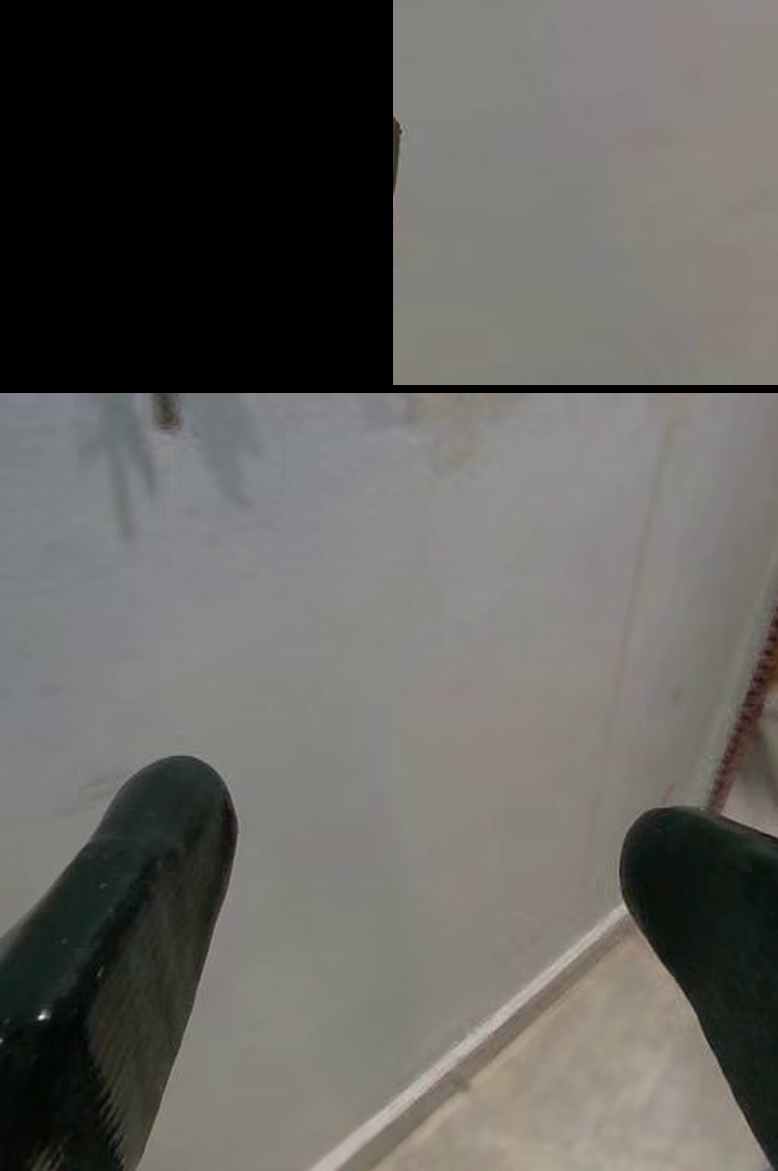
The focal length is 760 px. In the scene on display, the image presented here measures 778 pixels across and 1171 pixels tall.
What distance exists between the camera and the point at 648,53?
1.061ft

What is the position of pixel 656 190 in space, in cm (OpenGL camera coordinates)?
(3.4, 0.2, -36.8)

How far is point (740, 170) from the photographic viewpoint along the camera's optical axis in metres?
0.36

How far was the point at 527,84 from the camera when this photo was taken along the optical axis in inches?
13.12

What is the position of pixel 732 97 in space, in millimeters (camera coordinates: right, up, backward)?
(66, 43, -336)

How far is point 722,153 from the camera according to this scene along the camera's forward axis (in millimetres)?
354

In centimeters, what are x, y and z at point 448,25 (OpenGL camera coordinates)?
(-5.9, 7.2, -31.5)

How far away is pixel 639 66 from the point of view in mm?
327

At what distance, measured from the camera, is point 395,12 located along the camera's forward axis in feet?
1.02

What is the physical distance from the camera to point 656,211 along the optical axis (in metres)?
0.38

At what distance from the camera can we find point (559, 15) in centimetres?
31.3

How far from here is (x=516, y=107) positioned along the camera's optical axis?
340 mm
